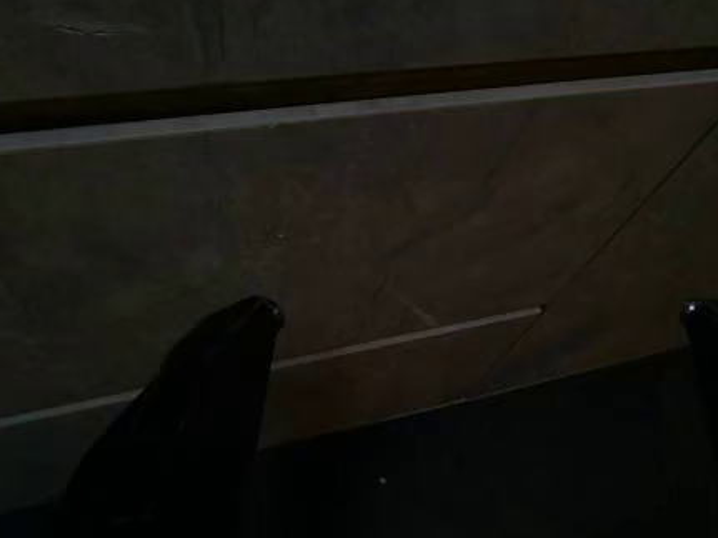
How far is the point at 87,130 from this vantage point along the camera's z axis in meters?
0.23

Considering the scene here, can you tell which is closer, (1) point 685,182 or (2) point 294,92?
(2) point 294,92

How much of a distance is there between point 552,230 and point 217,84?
0.757 ft

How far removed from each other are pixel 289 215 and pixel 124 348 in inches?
5.75

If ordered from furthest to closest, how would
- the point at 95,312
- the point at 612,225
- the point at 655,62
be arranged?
the point at 612,225, the point at 95,312, the point at 655,62

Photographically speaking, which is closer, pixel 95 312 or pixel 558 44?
pixel 558 44

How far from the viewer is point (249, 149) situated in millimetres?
248

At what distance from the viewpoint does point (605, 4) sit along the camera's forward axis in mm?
221

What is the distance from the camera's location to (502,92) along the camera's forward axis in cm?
25.6

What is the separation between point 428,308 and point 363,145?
20.5cm

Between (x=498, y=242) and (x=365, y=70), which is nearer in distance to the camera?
(x=365, y=70)

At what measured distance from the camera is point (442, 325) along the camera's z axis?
490 mm

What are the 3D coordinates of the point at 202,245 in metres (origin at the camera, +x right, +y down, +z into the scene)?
(-0.067, -0.011, 0.305)

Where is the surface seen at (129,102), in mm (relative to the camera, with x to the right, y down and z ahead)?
(-70, -51, 216)

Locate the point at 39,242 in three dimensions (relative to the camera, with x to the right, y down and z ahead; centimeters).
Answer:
(-12.2, -1.1, 27.5)

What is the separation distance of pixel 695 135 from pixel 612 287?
20.0cm

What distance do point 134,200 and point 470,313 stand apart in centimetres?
27.9

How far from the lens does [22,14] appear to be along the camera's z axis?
17.7 cm

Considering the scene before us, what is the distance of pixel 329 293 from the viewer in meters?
0.39

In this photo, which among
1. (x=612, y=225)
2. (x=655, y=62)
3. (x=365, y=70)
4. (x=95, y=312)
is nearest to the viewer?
(x=365, y=70)

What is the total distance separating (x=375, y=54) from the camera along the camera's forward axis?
8.56 inches

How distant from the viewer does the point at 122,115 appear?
0.729 feet
